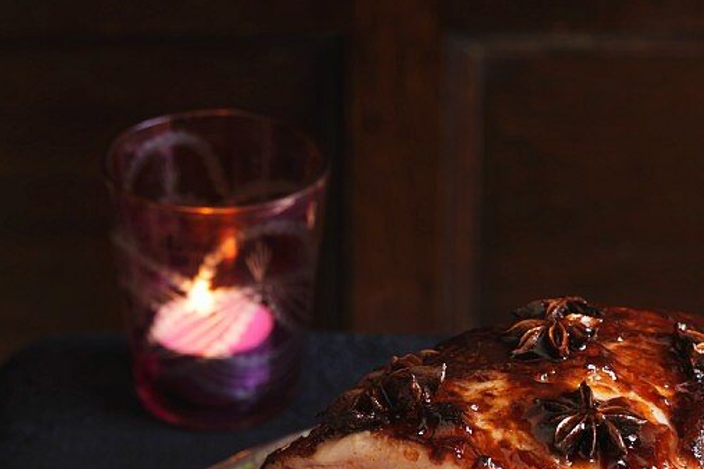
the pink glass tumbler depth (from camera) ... 85 cm
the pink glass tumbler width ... 7 cm
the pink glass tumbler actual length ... 11 cm
